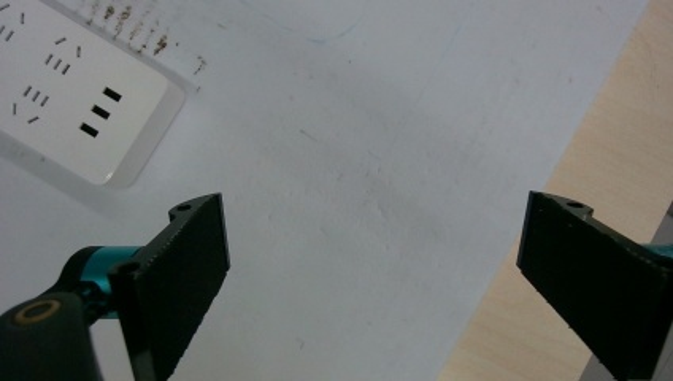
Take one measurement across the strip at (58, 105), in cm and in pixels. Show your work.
True size: about 8.6 cm
Opposite edges: (32, 149), (101, 36)
Size in the image = sqrt((101 - 32)^2 + (149 - 36)^2) = 132 px
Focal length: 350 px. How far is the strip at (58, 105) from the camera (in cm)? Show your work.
Distance from the camera = focal length * true size / size in the image = 350 * 8.6 / 132 = 22.8 cm
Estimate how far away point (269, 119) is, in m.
0.259
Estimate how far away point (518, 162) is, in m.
0.264
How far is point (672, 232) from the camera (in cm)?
28.1
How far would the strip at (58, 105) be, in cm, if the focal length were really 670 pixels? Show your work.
Distance from the camera = focal length * true size / size in the image = 670 * 8.6 / 132 = 43.7 cm
